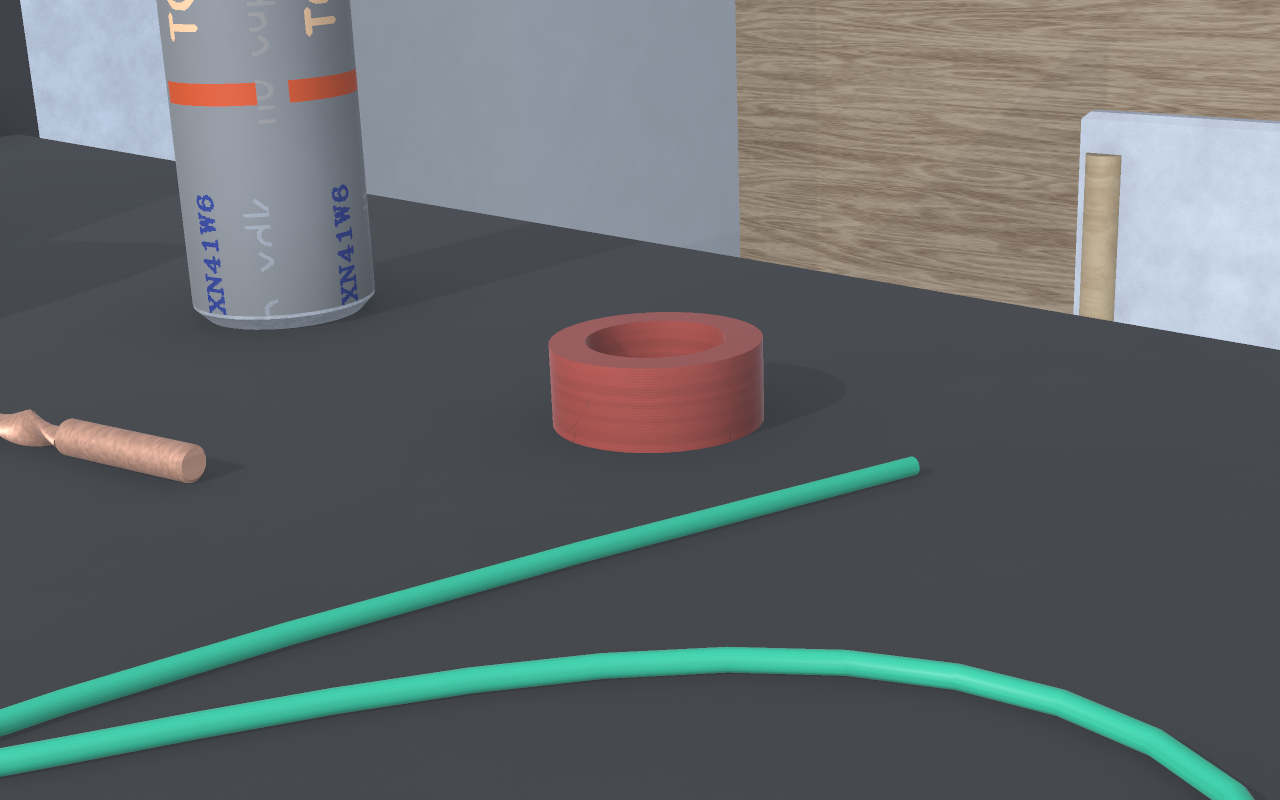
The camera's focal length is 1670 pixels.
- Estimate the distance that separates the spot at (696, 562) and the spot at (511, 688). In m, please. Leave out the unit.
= 0.06
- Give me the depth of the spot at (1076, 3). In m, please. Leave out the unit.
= 3.34
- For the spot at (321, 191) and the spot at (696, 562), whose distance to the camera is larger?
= spot at (321, 191)
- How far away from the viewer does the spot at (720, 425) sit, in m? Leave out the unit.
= 0.36
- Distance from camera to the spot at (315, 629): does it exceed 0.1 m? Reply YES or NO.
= YES
